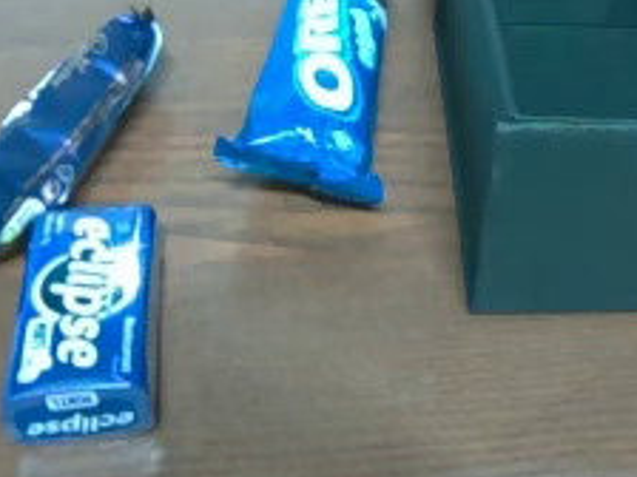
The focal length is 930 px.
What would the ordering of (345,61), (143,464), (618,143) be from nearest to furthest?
1. (618,143)
2. (143,464)
3. (345,61)

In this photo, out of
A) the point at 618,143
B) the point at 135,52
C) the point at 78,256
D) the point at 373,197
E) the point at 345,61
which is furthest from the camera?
the point at 135,52

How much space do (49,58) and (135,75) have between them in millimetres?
63

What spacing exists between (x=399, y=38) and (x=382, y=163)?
9.1 cm

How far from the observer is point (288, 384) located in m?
0.285

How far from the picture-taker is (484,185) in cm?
26.3

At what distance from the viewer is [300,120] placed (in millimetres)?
322

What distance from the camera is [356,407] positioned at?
0.910 ft

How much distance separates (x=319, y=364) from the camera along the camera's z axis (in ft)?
0.950

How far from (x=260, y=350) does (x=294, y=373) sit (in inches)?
0.56

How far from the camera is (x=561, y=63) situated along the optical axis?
398 millimetres

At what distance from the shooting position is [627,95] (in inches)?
15.06

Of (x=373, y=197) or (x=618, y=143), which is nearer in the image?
(x=618, y=143)

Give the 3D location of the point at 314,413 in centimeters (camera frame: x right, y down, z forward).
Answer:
(0.0, 5.2, 27.7)

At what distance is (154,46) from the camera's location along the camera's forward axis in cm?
38.4

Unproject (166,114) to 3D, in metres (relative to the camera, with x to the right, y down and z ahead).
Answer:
(-0.060, -0.050, 0.384)

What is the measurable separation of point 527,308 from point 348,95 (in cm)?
10.2

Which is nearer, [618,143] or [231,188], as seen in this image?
[618,143]

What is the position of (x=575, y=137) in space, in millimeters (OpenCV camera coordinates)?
(69, -27, 242)

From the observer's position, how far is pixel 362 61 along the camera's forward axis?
354 mm

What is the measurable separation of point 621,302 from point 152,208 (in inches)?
6.17

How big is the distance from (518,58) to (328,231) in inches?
5.29

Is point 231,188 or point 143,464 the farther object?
point 231,188
